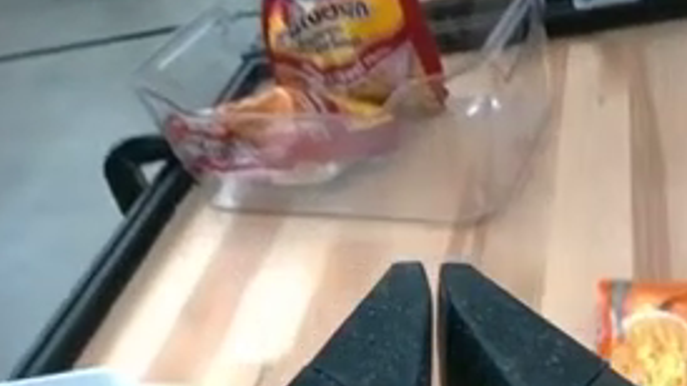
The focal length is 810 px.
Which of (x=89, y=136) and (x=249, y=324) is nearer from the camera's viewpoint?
(x=249, y=324)

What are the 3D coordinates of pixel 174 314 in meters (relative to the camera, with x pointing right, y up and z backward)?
(-0.103, -0.074, -0.502)

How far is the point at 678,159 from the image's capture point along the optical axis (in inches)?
18.52

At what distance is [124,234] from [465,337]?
50.9 cm

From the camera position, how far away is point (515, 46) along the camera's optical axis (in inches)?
18.50

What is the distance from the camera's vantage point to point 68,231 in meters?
2.46

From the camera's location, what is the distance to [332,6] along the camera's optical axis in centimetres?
53.0

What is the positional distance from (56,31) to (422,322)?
433.9 cm

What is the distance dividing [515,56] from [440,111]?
0.06 metres

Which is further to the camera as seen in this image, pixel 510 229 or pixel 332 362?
pixel 510 229

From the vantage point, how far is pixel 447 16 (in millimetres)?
664

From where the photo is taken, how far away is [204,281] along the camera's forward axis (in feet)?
1.70

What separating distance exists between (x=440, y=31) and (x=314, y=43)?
0.17m

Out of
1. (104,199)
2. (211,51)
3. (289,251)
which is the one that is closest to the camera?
(289,251)

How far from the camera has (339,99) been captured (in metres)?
0.54

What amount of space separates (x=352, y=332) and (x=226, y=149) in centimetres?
47.4

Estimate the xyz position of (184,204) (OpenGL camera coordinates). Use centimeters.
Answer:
(-11.7, -0.8, -60.3)

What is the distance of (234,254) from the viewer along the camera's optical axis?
0.53m

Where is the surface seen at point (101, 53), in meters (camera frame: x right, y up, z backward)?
(-1.082, 0.625, -3.628)

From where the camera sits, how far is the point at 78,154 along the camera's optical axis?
2.88 meters

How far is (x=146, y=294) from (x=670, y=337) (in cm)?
32.5

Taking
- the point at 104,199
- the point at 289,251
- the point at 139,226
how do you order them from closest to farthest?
1. the point at 289,251
2. the point at 139,226
3. the point at 104,199
